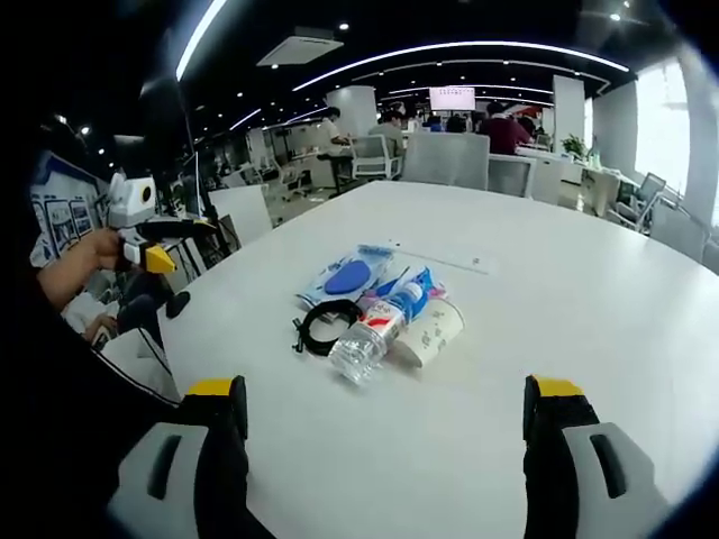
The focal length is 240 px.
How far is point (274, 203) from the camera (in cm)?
393.7
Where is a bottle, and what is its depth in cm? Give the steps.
Position in the image: (361, 347)
Opposite edges: (364, 316), (393, 339)
Apparent size = √((393 − 364)² + (339 − 316)²) = 37 px
True size ≈ 5.1 cm
Distance from the camera = focal length × true size ÷ apparent size = 240 × 5.1 ÷ 37 = 33.1 cm
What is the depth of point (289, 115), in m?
4.949
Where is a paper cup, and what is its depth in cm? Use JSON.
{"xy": [420, 343], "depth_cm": 28.6}
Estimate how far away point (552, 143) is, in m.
3.354
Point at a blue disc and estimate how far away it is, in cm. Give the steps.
Position in the image: (353, 275)
Opposite edges: (328, 294), (367, 265)
Apparent size = √((367 − 328)² + (294 − 265)²) = 49 px
True size ≈ 10.7 cm
Distance from the camera = focal length × true size ÷ apparent size = 240 × 10.7 ÷ 49 = 52.4 cm
